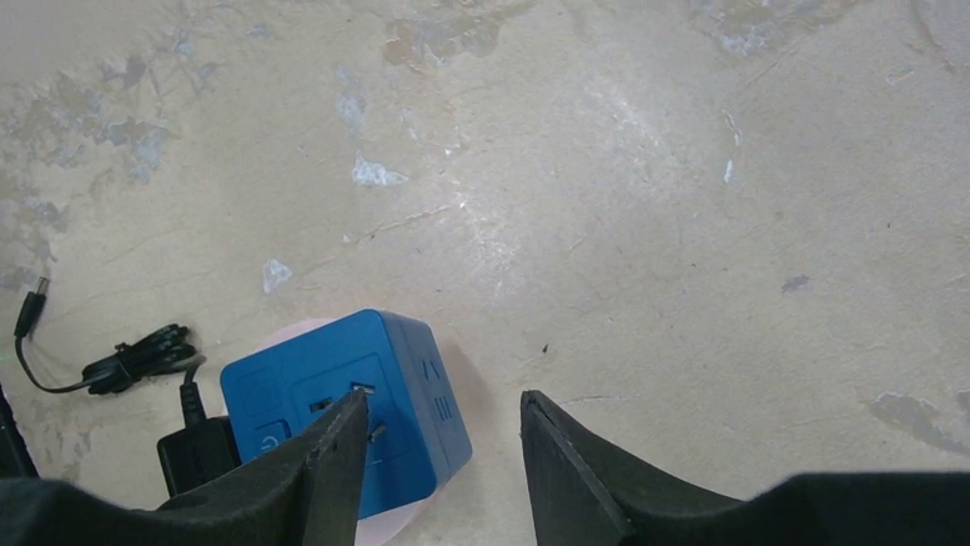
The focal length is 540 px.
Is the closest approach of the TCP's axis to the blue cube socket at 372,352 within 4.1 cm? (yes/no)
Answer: Yes
